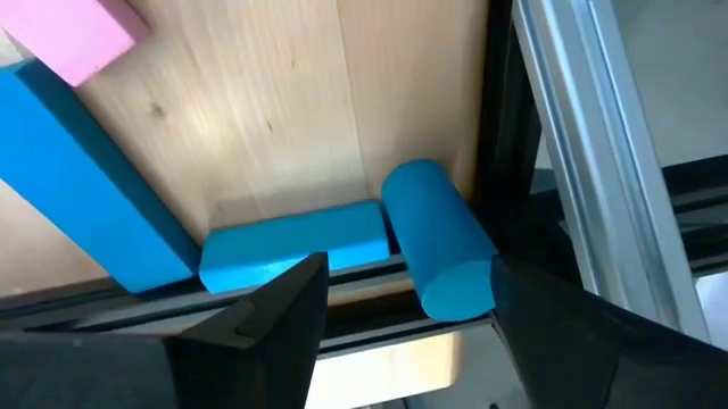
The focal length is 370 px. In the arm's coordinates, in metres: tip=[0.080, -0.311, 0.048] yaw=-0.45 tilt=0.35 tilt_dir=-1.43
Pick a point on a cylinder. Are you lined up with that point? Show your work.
Cylinder: at (438, 238)
Where the gripper would land: (362, 167)
Gap right in the picture ≈ 0.017 m
Gap up in the picture ≈ -0.002 m
Picture right, in the arm's axes = (cos(yaw), sin(yaw)) = (cos(-0.45), sin(-0.45)) = (0.900, -0.435)
Picture up, in the arm's axes = (-sin(yaw), cos(yaw)) = (0.435, 0.900)
Move = gap right × picture right + gap up × picture up = 0.017 × (0.900, -0.435) + (-0.002) × (0.435, 0.900) = (0.014, -0.009) m
Target = tip + move = (0.080, -0.311) + (0.014, -0.009) = (0.094, -0.320) m
Length of the move = √(0.014² + (-0.009)²) = 0.017 m
Lined up (within 0.02 m)? 0.017 < 0.02, so yes
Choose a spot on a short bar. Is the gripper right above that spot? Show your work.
Short bar: at (295, 241)
Where the gripper would land: (362, 167)
Gap right in the picture ≈ -0.033 m
Gap up in the picture ≈ -0.022 m
Picture right, in the arm's axes = (cos(yaw), sin(yaw)) = (cos(-0.45), sin(-0.45)) = (0.900, -0.435)
Picture up, in the arm's axes = (-sin(yaw), cos(yaw)) = (0.435, 0.900)
Move = gap right × picture right + gap up × picture up = -0.033 × (0.900, -0.435) + (-0.022) × (0.435, 0.900) = (-0.039, -0.005) m
Target = tip + move = (0.080, -0.311) + (-0.039, -0.005) = (0.041, -0.316) m
Length of the move = √((-0.039)² + (-0.005)²) = 0.039 m
Lined up (within 0.02 m)? 0.039 ≥ 0.02, so no
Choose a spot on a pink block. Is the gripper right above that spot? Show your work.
Pink block: at (98, 33)
Where the gripper would land: (362, 167)
Gap right in the picture ≈ -0.077 m
Gap up in the picture ≈ 0.060 m
Picture right, in the arm's axes = (cos(yaw), sin(yaw)) = (cos(-0.45), sin(-0.45)) = (0.900, -0.435)
Picture up, in the arm's axes = (-sin(yaw), cos(yaw)) = (0.435, 0.900)
Move = gap right × picture right + gap up × picture up = -0.077 × (0.900, -0.435) + 0.060 × (0.435, 0.900) = (-0.043, 0.087) m
Target = tip + move = (0.080, -0.311) + (-0.043, 0.087) = (0.037, -0.224) m
Length of the move = √((-0.043)² + 0.087²) = 0.097 m
Lined up (within 0.02 m)? 0.097 ≥ 0.02, so no
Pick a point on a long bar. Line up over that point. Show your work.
Long bar: at (79, 181)
Where the gripper would land: (362, 167)
Gap right in the picture ≈ -0.101 m
Gap up in the picture ≈ 0.014 m (measured in the arm's xy plane; from this camera angle, the point appears below the landing spot)
Picture right, in the arm's axes = (cos(yaw), sin(yaw)) = (cos(-0.45), sin(-0.45)) = (0.900, -0.435)
Picture up, in the arm's axes = (-sin(yaw), cos(yaw)) = (0.435, 0.900)
Move = gap right × picture right + gap up × picture up = -0.101 × (0.900, -0.435) + 0.014 × (0.435, 0.900) = (-0.085, 0.057) m
Target = tip + move = (0.080, -0.311) + (-0.085, 0.057) = (-0.005, -0.254) m
Length of the move = √((-0.085)² + 0.057²) = 0.102 m
Lined up before the move (within 0.02 m)? 0.102 ≥ 0.02, so no
